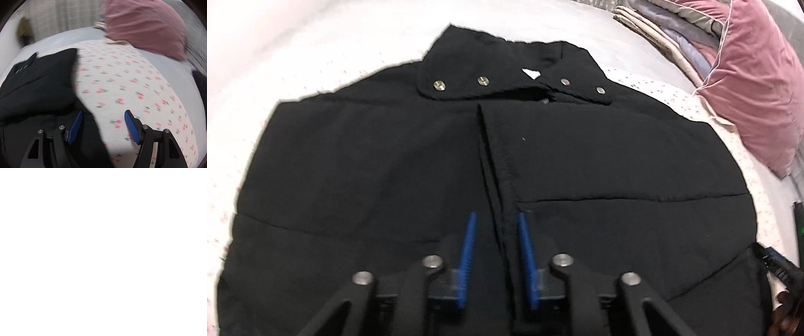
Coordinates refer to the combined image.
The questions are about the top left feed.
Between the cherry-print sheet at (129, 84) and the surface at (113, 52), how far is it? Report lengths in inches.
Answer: approx. 6.3 inches
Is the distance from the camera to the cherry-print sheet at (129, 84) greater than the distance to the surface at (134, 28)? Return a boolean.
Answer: false
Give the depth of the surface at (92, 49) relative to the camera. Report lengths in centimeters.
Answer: approx. 29.3 centimeters
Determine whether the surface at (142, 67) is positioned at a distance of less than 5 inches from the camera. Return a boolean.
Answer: false
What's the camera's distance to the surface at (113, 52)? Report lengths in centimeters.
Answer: approx. 26.8 centimeters
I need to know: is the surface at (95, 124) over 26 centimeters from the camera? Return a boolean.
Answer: false
